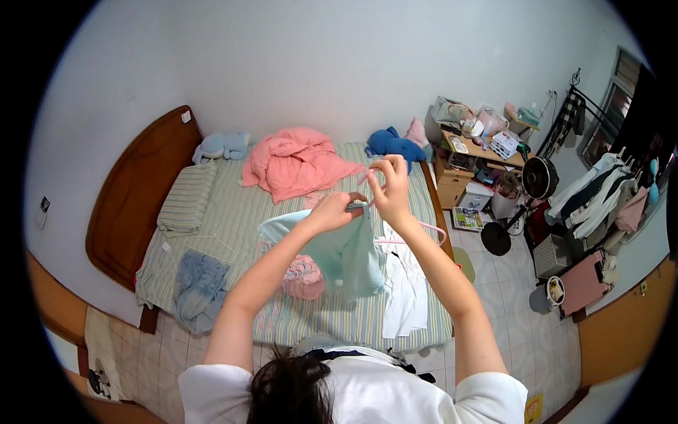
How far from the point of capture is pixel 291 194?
1386mm

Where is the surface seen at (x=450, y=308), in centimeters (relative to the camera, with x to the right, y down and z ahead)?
(16.8, 16.9, 32.9)

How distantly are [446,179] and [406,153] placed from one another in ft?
1.27

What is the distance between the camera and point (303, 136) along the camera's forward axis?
59.23 inches

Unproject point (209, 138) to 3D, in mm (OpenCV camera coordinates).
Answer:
(-1319, -668, 1587)

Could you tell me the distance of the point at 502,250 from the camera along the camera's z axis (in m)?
1.68

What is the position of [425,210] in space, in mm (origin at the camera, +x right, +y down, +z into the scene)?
(482, -13, 1421)

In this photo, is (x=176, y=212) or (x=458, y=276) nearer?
(x=458, y=276)

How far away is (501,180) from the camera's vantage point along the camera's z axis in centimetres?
168.8

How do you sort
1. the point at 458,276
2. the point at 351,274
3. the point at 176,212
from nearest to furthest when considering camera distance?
1. the point at 458,276
2. the point at 351,274
3. the point at 176,212

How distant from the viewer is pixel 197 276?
0.97 metres

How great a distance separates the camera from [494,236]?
1.72 meters

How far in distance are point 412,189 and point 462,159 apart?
0.52 m

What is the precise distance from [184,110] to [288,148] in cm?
113.3

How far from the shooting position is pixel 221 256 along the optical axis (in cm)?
111.2

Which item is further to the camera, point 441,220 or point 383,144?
point 383,144

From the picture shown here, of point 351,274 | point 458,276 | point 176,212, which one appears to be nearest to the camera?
point 458,276

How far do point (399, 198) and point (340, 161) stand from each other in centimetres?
128.8

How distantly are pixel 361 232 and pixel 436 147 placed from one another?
1.56m

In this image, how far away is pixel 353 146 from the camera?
70.31 inches

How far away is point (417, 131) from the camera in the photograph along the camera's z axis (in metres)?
1.65

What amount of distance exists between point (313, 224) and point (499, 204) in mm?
1785
